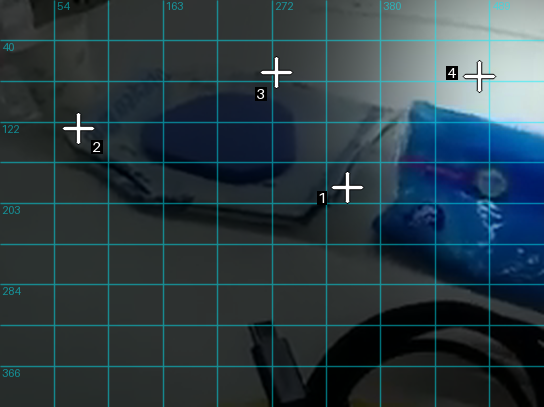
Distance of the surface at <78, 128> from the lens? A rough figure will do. Estimated at 12 inches.
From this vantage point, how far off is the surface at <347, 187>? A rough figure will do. 8 inches or so.
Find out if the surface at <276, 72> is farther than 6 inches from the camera Yes
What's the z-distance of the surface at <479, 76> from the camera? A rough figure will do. That's 12 inches.
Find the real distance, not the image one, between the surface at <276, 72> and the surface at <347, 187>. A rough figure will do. Around 7 inches, point to point.
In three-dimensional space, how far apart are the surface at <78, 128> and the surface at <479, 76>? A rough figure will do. Close to 12 inches.
